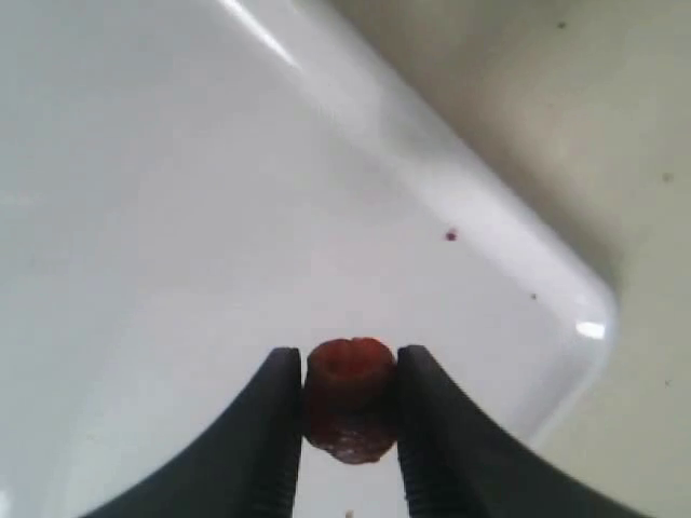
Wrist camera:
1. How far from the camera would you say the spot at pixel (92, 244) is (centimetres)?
14 centimetres
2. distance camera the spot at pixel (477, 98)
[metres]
0.16 metres
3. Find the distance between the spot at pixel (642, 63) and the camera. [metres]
0.18 metres
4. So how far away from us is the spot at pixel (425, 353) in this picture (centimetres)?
11 centimetres
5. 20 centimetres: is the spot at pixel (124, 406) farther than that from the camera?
no
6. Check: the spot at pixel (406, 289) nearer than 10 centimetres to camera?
no
